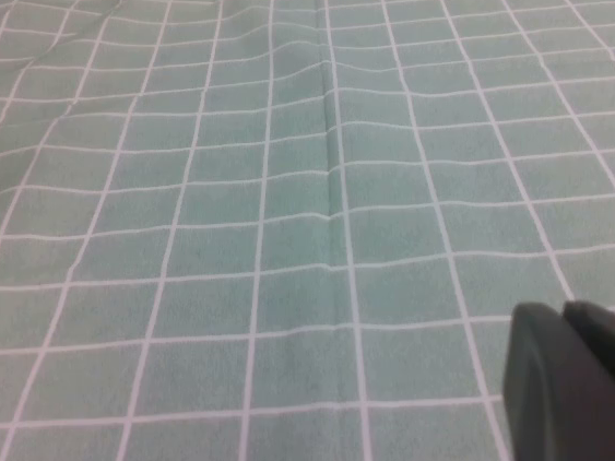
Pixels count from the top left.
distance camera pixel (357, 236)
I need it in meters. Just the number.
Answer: 0.331
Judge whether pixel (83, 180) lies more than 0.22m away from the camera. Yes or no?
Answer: Yes
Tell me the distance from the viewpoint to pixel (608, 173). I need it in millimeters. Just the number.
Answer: 346
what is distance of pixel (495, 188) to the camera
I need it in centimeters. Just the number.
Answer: 34.8
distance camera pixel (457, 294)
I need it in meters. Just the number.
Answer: 0.292
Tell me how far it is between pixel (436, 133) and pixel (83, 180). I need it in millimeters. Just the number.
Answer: 211
